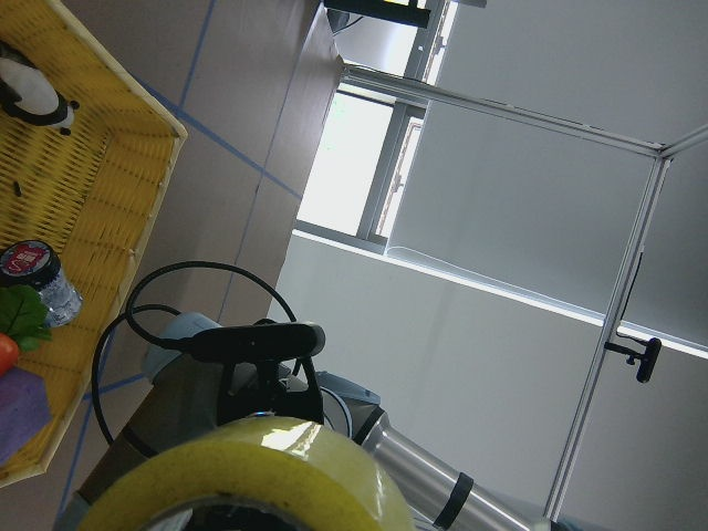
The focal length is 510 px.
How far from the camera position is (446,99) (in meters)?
1.467

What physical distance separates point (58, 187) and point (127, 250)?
0.094 meters

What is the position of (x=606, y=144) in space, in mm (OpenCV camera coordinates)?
(693, -339, 1407)

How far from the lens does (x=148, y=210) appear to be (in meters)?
0.571

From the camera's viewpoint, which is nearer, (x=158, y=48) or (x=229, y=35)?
(x=158, y=48)

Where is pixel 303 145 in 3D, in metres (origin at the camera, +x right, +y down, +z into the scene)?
(-0.130, -0.316, 1.327)

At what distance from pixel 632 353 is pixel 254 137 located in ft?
3.387

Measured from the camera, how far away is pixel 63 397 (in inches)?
21.65

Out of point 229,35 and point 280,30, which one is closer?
point 229,35

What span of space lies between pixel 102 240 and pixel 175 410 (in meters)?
0.256

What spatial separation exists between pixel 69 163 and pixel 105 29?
0.139m

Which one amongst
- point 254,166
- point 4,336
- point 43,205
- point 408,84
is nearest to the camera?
point 4,336

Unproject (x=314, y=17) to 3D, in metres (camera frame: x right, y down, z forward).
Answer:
(-0.085, -0.539, 1.104)

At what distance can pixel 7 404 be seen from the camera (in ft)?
1.455

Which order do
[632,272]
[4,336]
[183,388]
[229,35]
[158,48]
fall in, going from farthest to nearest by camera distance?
[632,272] → [229,35] → [158,48] → [4,336] → [183,388]

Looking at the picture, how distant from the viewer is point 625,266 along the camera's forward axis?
1.370m

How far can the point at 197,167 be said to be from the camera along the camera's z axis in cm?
79.5

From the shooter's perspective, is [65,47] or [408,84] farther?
[408,84]

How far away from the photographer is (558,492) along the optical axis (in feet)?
4.711

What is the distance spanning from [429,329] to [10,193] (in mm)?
1781

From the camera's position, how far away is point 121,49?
0.543 meters

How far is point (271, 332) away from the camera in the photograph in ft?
1.170

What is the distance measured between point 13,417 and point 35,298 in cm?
10.7
